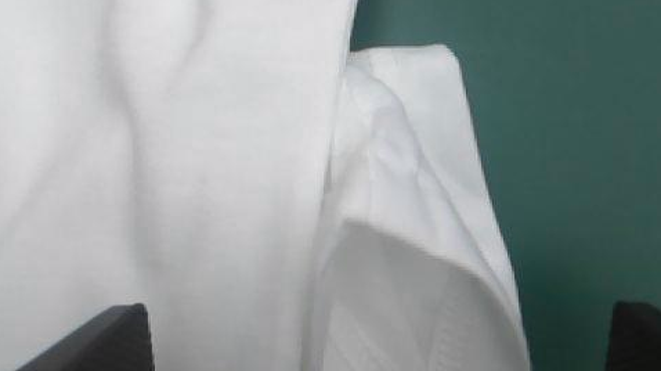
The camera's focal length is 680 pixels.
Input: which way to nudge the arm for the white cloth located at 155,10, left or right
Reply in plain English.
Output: For alignment with the white cloth located at 155,10, the direction of travel is left.
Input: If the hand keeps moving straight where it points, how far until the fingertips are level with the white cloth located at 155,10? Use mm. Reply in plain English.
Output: Ignoring sideways offset, the white cloth located at 155,10 is ahead of the fingertips along the approach axis by 77 mm.
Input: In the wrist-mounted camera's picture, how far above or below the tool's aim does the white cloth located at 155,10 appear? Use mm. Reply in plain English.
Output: In the wrist camera image, the vertical offset of the white cloth located at 155,10 from the gripper's pointing line is 50 mm up.
